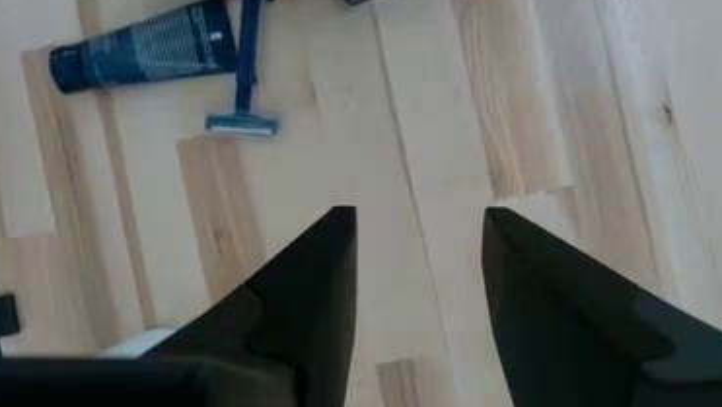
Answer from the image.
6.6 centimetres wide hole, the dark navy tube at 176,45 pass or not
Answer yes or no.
Yes.

